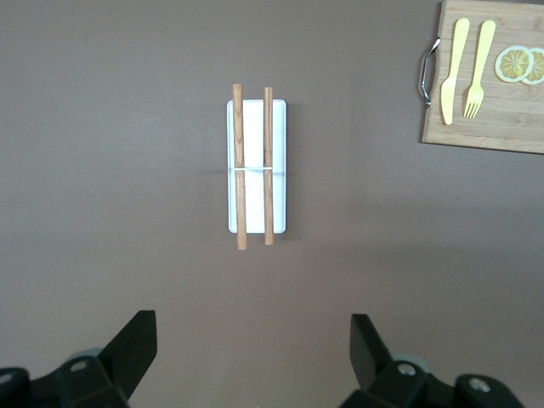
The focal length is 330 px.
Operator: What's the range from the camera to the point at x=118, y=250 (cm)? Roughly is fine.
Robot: Close to 63 centimeters.
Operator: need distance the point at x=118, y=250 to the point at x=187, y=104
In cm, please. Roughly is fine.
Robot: approx 31 centimeters
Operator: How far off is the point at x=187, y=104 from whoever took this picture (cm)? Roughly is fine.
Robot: 60 centimeters, roughly.
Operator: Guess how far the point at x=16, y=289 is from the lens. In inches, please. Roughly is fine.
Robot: It's 26 inches away.
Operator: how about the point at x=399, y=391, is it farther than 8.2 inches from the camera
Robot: no
